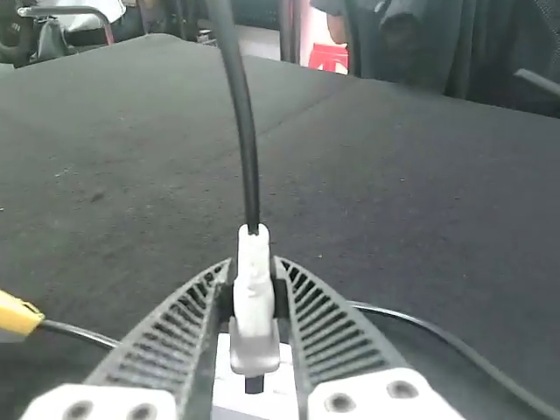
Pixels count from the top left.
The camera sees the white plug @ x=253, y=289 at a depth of 11.7 cm.
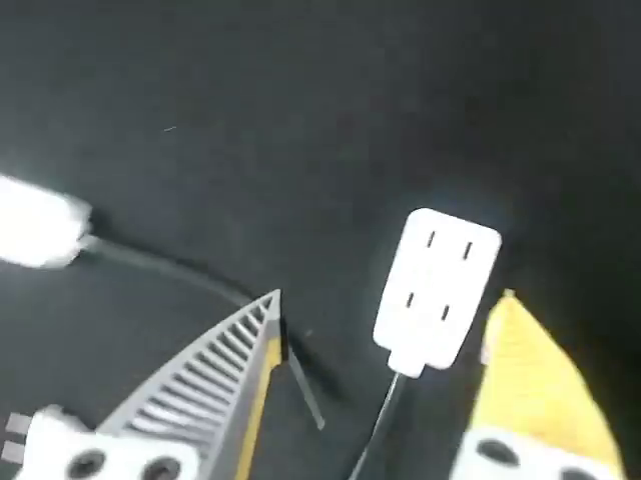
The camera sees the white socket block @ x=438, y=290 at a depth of 16.5 cm.
